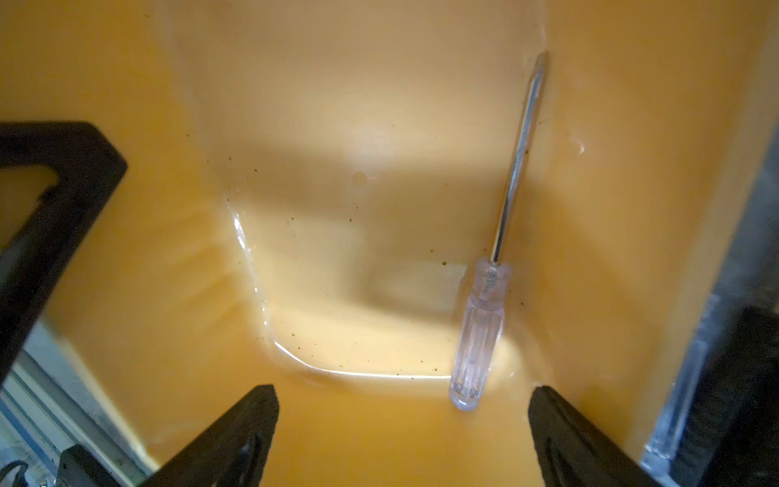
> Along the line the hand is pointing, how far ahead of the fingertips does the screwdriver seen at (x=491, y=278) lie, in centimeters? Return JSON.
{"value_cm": 4.5}
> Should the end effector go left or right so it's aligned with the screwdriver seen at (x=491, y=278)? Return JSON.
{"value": "right"}
